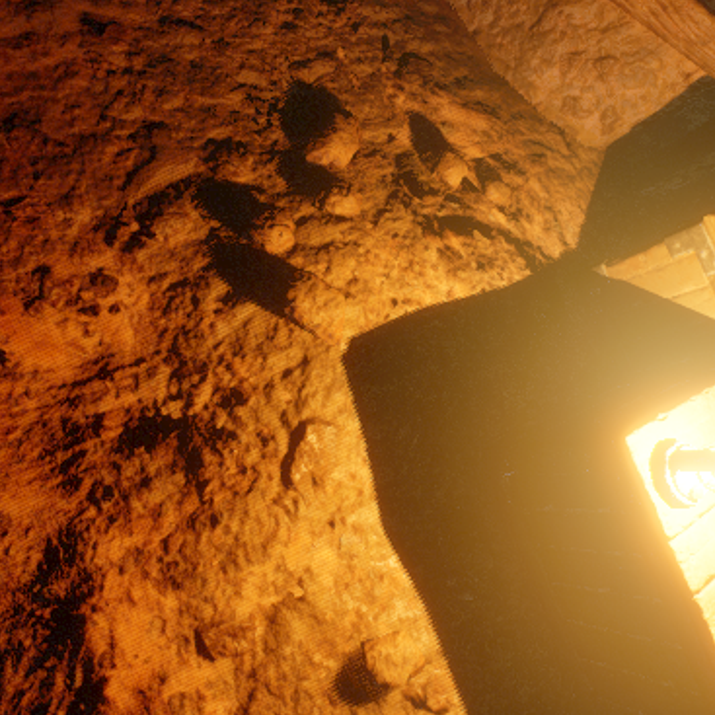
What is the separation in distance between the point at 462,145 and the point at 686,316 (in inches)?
56.7

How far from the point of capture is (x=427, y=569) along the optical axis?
107 inches

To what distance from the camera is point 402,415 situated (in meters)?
2.79

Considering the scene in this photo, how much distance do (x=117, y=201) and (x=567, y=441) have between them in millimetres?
2098

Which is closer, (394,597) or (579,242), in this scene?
(394,597)

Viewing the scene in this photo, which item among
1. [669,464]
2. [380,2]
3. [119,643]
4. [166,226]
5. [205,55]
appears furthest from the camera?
[380,2]

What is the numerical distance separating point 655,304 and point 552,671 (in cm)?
174

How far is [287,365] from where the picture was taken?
8.50 feet

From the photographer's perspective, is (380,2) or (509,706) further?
(380,2)

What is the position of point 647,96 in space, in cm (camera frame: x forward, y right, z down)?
(342, 165, -150)

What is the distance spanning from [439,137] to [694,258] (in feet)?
4.67

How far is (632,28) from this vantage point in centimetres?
321

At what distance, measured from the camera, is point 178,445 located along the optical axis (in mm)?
2458

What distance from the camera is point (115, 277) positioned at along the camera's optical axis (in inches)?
100

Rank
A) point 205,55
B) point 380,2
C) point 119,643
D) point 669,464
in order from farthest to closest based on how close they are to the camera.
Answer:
1. point 380,2
2. point 205,55
3. point 119,643
4. point 669,464

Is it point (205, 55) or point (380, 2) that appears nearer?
point (205, 55)

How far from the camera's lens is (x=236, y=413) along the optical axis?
8.33 feet

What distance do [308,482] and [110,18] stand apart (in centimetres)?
229

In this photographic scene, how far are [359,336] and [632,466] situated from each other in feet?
3.83

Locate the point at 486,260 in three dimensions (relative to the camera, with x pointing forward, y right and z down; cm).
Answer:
(314, 65, -51)

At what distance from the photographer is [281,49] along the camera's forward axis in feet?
10.1

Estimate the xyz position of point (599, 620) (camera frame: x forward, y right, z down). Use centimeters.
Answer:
(266, 97, 104)

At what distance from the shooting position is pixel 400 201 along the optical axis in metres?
3.03
